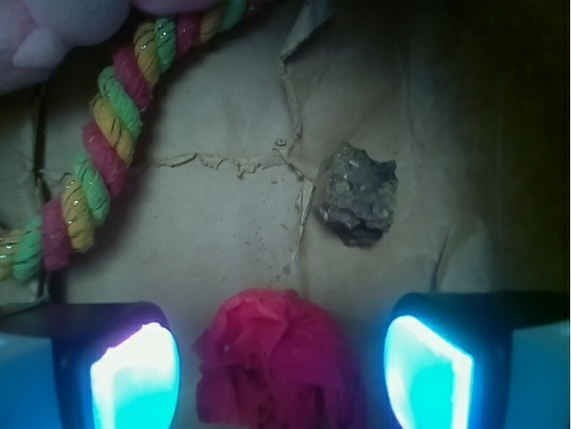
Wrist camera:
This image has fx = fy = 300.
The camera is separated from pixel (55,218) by 4 inches.
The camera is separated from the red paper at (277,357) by 3 inches.
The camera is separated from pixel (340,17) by 5 inches.
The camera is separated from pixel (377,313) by 5 inches.
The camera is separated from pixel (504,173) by 4 inches.
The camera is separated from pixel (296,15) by 5 inches.
